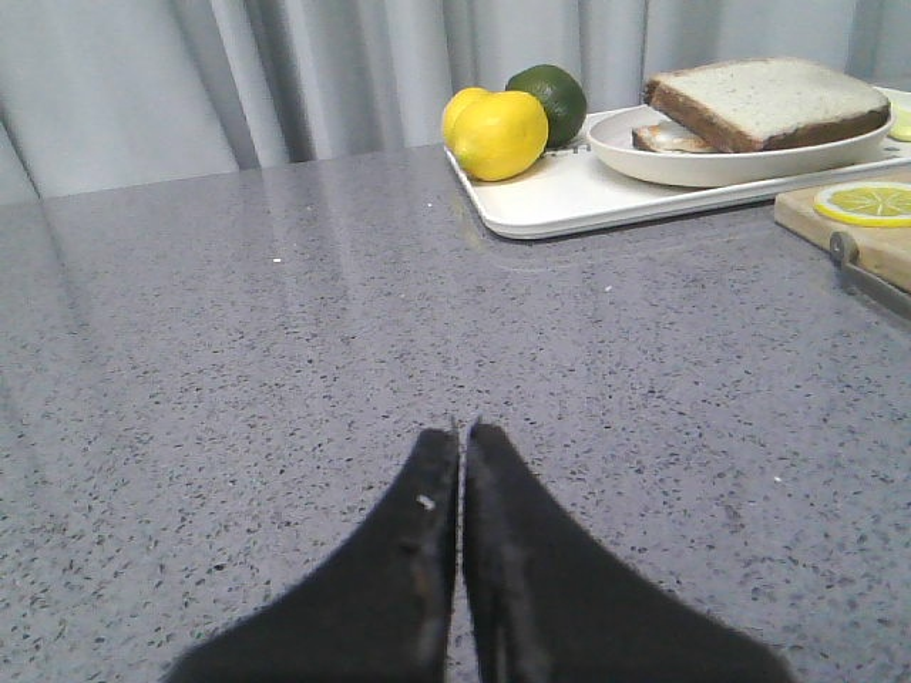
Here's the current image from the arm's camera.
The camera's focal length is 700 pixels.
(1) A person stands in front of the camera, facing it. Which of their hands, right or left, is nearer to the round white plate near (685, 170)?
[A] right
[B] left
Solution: B
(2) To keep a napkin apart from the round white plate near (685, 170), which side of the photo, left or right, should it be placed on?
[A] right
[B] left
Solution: B
